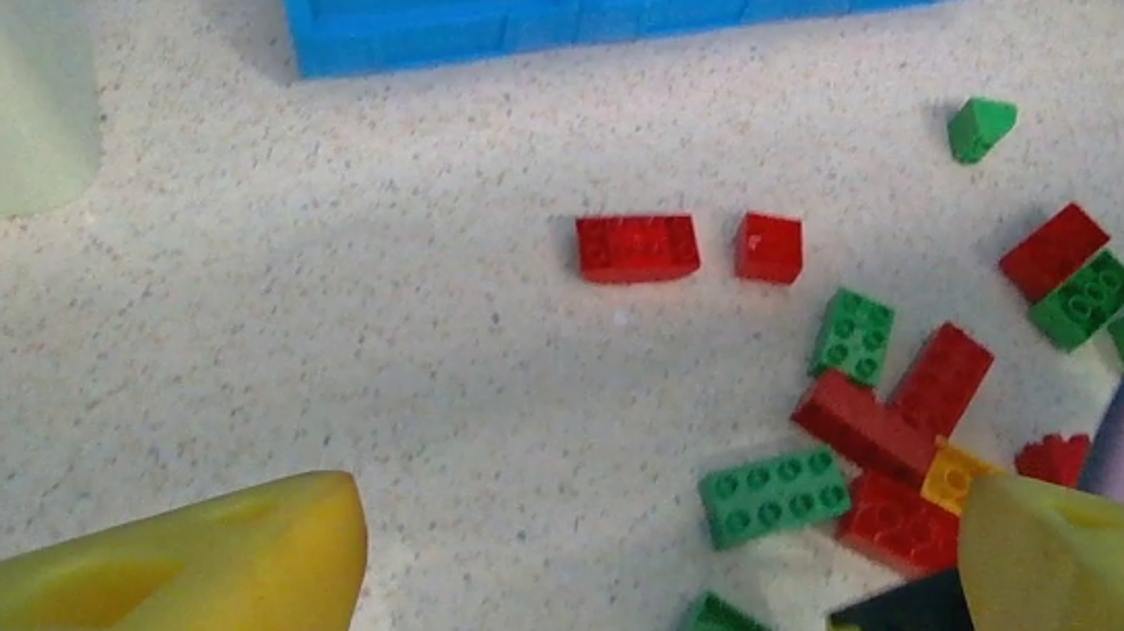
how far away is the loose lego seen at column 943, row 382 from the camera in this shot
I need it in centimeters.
approximately 41.1 centimeters

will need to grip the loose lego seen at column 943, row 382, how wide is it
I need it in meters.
approximately 0.035 meters

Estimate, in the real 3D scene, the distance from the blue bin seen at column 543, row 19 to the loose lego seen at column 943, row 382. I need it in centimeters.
approximately 28.9 centimeters

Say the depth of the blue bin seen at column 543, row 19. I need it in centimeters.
approximately 44.7 centimeters

